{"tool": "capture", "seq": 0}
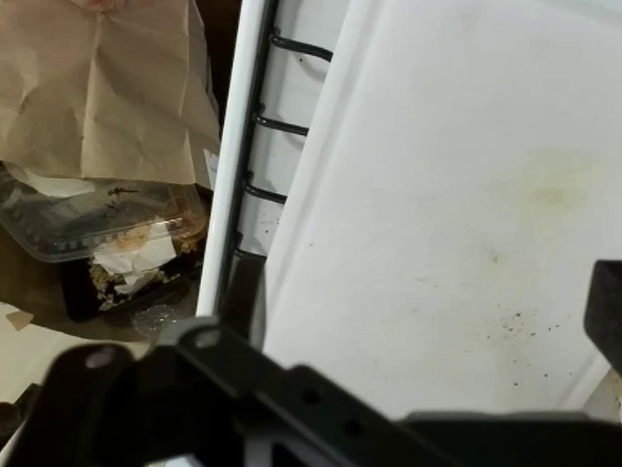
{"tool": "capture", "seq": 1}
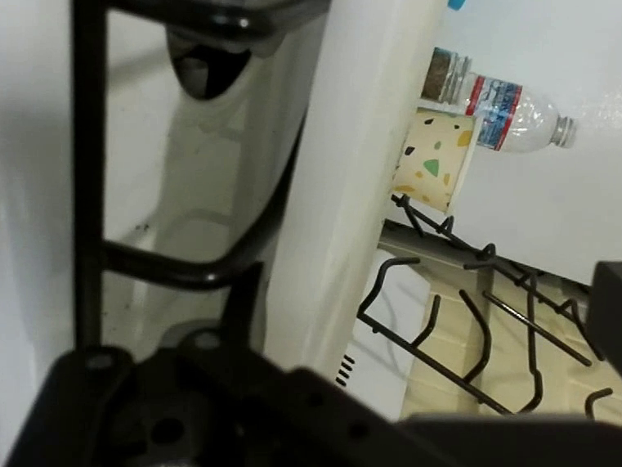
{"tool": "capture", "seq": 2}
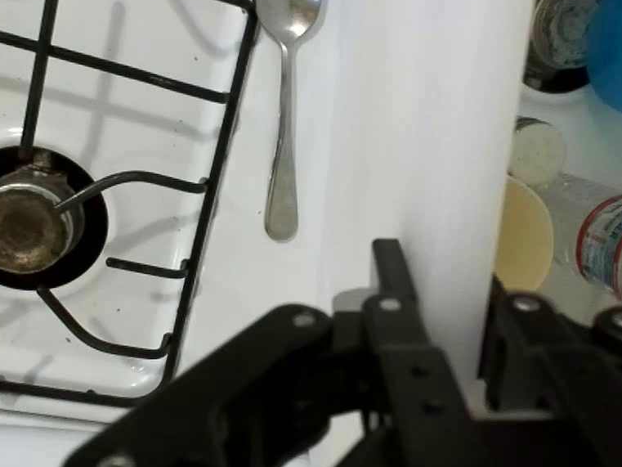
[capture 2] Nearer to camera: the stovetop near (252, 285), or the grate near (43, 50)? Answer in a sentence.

Measured from the camera, the closer of the stovetop near (252, 285) and the grate near (43, 50) is the grate.

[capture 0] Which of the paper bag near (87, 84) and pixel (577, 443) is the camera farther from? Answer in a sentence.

Measured from the camera, the farther of the paper bag near (87, 84) and pixel (577, 443) is the paper bag near (87, 84).

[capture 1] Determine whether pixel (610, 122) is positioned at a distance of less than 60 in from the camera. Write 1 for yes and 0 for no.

1

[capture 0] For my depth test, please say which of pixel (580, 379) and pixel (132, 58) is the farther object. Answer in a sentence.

Comparing pixel (132, 58) and pixel (580, 379), the more distant object is pixel (132, 58).

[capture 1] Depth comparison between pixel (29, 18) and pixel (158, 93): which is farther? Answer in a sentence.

Of pixel (29, 18) and pixel (158, 93), the more remote from the camera is pixel (158, 93).

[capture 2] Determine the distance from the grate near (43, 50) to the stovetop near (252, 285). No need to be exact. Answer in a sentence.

The actual distance between the grate near (43, 50) and the stovetop near (252, 285) is close to 8 in.

